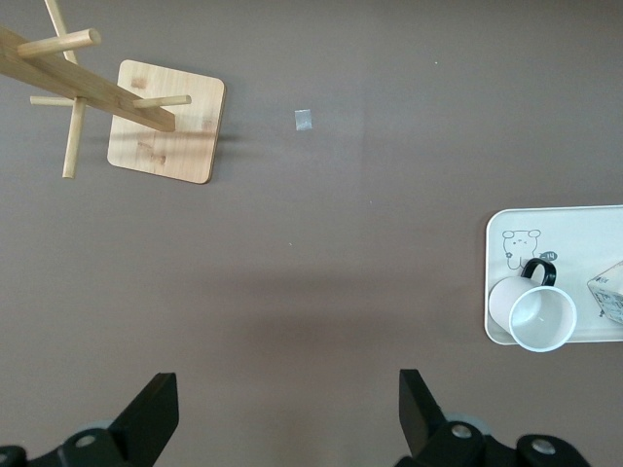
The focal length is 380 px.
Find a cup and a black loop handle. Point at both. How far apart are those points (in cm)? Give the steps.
Cup: pixel (535, 311), depth ≈ 59.2 cm
Black loop handle: pixel (550, 269), depth ≈ 53.0 cm
Offset across the image ≈ 7.3 cm
Depth offset = 59.2 − 53.0 = 6.2 cm
Total distance = √(offset across the image² + depth offset²) = √(7.3² + 6.2²) = 9.6 cm
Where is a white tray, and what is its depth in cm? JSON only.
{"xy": [580, 238], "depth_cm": 59.2}
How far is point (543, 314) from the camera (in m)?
0.574
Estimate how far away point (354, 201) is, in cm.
59.0
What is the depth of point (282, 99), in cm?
57.3
